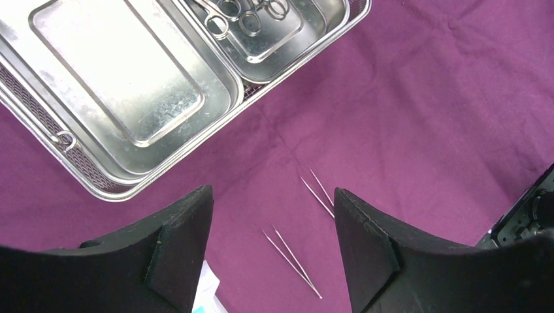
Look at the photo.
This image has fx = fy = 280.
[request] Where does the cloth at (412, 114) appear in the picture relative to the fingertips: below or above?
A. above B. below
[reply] A. above
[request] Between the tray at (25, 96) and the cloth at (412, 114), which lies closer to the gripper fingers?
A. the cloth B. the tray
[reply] B. the tray
